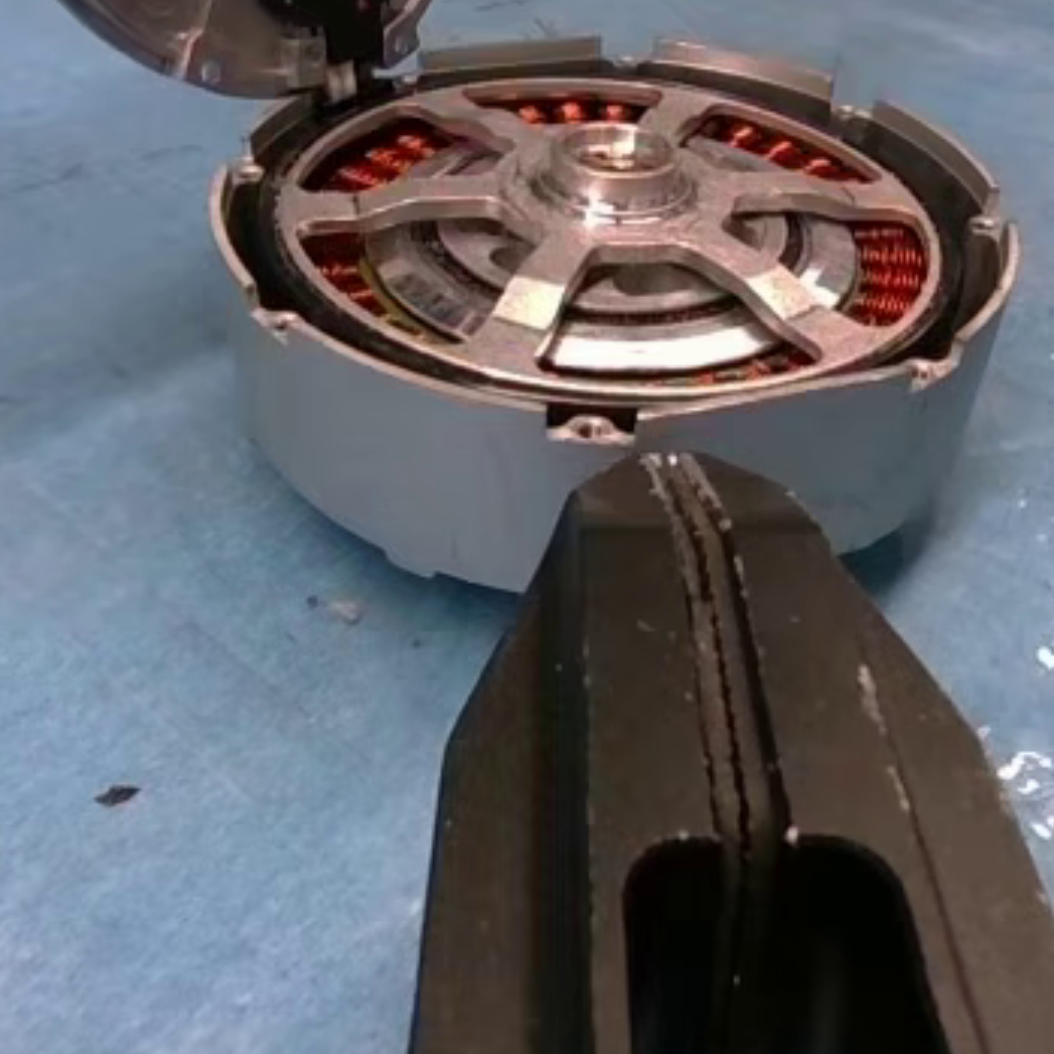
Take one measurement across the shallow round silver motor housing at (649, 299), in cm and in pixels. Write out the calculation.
Physical span ≈ 8.8 cm
Opposite edges: (240, 347), (1016, 257)
Span in pixels = √((1016 − 240)² + (347 − 257)²) = 781 px
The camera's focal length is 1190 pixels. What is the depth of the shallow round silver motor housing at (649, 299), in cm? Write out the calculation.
Distance = focal length × physical span ÷ span in pixels = 1190 × 8.8 ÷ 781 = 13.4 cm
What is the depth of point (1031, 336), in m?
0.185
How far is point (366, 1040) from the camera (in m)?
0.094
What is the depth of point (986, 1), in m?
0.307
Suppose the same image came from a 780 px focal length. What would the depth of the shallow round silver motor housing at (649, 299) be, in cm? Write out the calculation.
Distance = focal length × physical span ÷ span in pixels = 780 × 8.8 ÷ 781 = 8.8 cm
